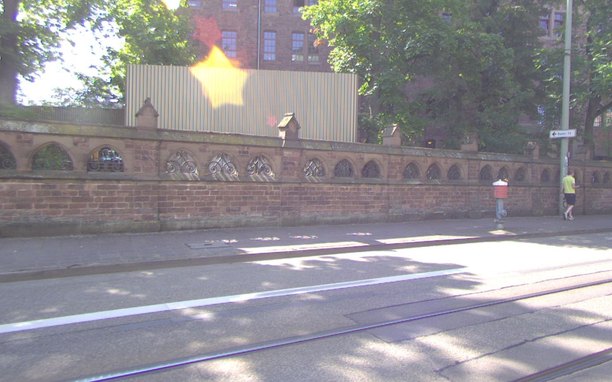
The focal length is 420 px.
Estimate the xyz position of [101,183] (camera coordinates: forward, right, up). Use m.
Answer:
(8.89, -4.28, 0.14)

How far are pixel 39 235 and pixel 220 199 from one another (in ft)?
12.1

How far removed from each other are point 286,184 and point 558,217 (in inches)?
410

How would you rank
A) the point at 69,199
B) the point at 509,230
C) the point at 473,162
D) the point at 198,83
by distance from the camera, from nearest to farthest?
the point at 69,199
the point at 509,230
the point at 198,83
the point at 473,162

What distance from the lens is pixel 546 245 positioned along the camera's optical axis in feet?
31.0

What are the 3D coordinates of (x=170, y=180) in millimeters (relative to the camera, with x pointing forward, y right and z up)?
(9554, -3065, 238)

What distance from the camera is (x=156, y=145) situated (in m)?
9.36

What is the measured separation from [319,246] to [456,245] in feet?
10.1

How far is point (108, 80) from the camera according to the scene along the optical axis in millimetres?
21417

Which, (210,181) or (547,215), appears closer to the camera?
(210,181)

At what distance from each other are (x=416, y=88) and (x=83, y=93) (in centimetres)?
2069

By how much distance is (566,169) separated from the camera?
15.8 metres

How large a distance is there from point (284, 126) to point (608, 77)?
1618 cm

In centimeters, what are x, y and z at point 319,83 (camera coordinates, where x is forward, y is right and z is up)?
(1360, 45, 335)

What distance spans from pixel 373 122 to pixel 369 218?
12.8 ft

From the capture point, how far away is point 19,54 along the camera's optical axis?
1304cm

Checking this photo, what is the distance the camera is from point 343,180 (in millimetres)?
11789

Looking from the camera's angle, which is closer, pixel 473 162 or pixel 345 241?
pixel 345 241

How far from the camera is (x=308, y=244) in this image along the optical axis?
8.55 meters

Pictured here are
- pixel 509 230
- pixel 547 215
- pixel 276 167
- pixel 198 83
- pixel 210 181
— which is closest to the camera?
pixel 210 181

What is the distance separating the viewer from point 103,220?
8914 mm

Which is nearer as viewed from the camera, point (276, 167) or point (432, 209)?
point (276, 167)

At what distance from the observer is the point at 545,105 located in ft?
70.7
